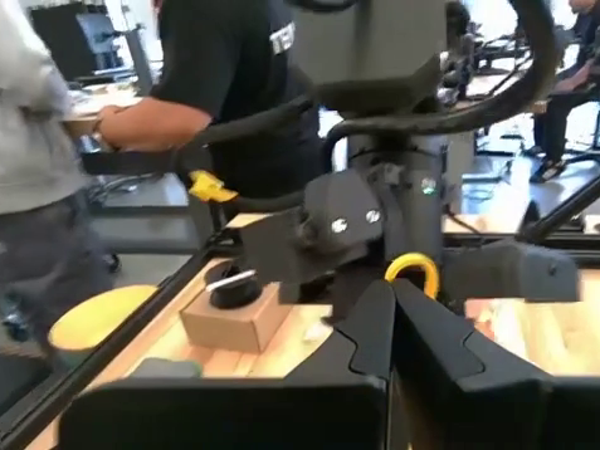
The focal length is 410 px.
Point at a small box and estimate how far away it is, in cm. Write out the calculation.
Pixel: (240, 328)
Endpoints: (184, 327), (286, 316)
Size in the image = sqrt((286 - 184)^2 + (327 - 316)^2) = 103 px
Real size ≈ 12.8 cm
Distance = focal length * real size / size in the image = 410 * 12.8 / 103 = 51.0 cm
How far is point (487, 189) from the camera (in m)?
2.864
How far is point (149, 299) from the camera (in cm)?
59.4
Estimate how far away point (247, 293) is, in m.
0.504
